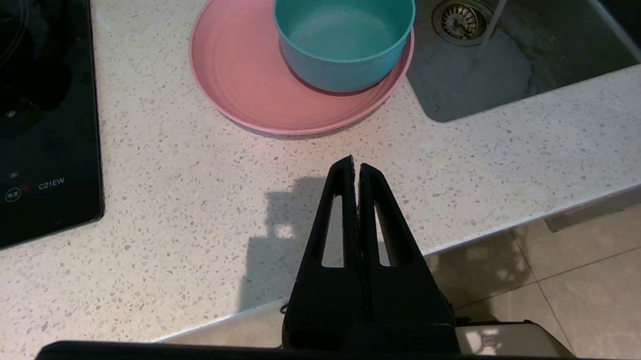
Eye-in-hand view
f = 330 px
> Distance of point (12, 336) from the lens?
Looks like 9.4 inches.
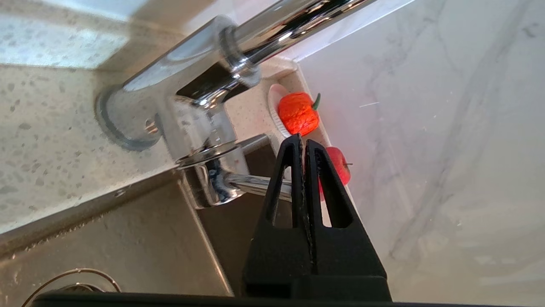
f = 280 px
> Distance of point (94, 250) from the lens?
Looks like 14.0 inches.
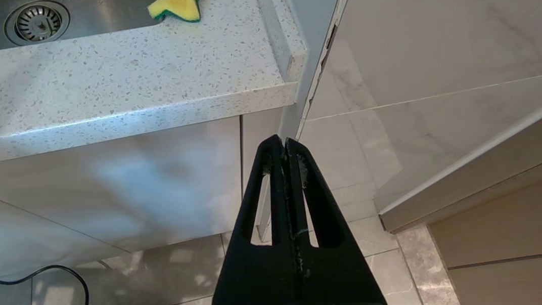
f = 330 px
> Distance of point (210, 59) from the lens?
Looks like 11.9 inches.
